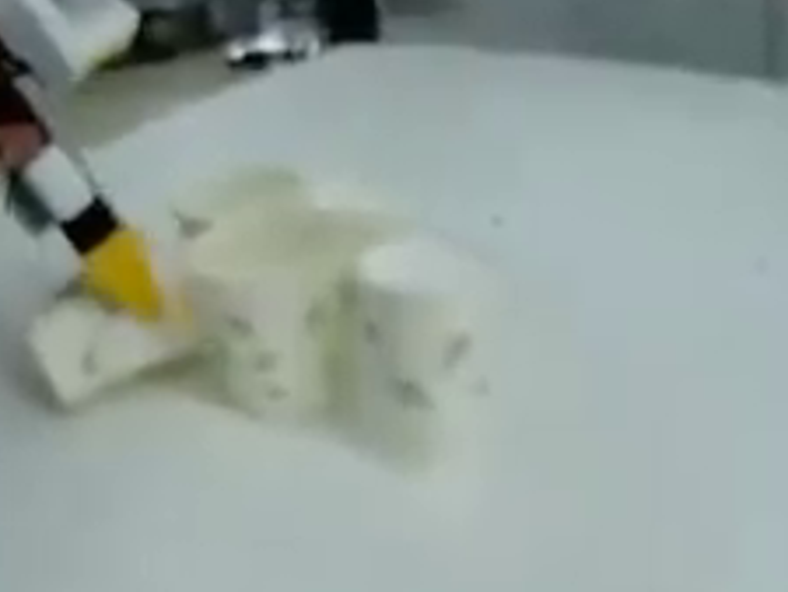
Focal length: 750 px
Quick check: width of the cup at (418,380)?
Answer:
Maybe 5.7 centimetres.
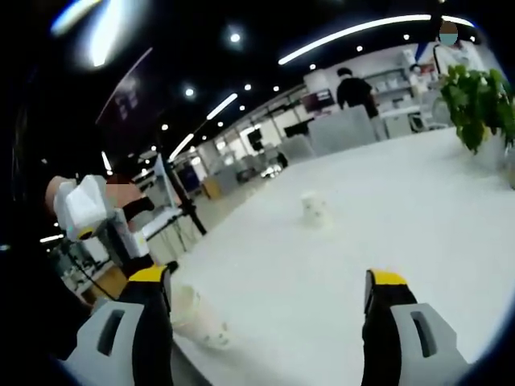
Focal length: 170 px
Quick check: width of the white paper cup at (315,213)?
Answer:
Maybe 5.9 centimetres.
